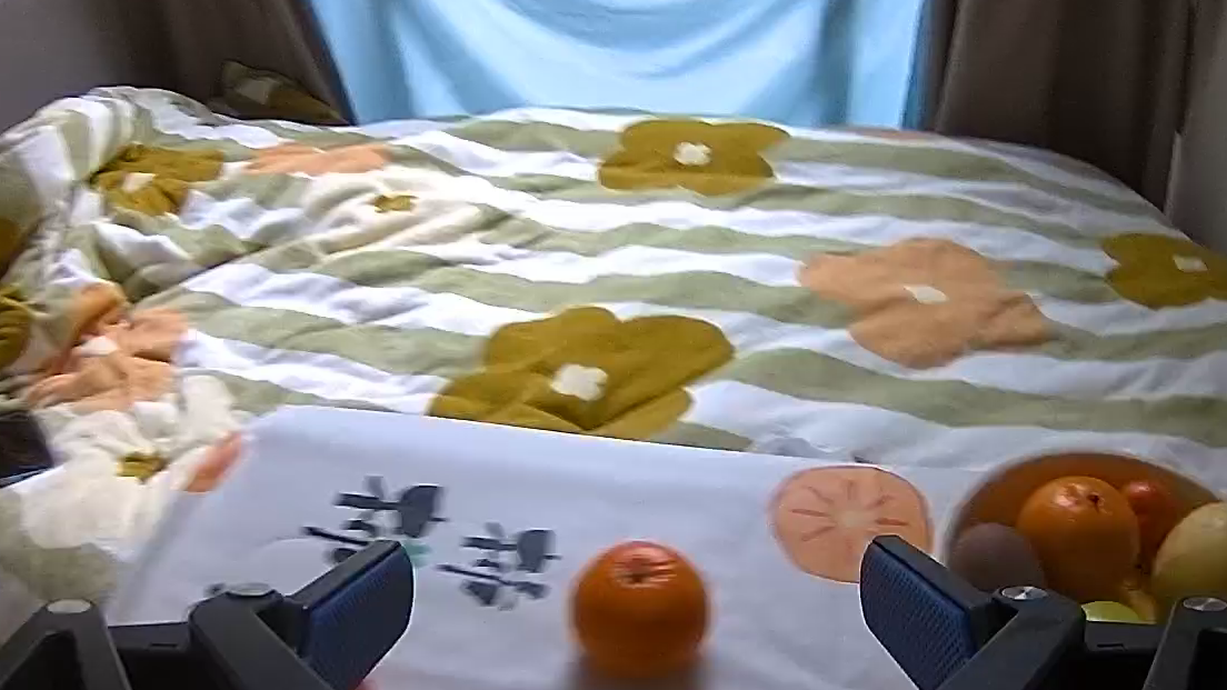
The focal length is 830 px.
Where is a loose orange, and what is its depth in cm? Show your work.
Location: (640, 608)
Edge pixels: (570, 611), (711, 611)
Apparent size = 711 - 570 = 141 px
Real size ≈ 5.7 cm
Distance = focal length · real size / apparent size = 830 · 5.7 / 141 = 33.6 cm
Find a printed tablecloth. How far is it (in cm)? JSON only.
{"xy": [485, 661], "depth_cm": 33.8}
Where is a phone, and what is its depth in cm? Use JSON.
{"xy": [15, 447], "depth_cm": 71.7}
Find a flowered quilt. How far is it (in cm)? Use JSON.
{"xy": [651, 283], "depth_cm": 94.8}
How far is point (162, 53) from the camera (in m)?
1.51
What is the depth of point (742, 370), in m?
0.80
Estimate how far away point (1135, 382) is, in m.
0.78
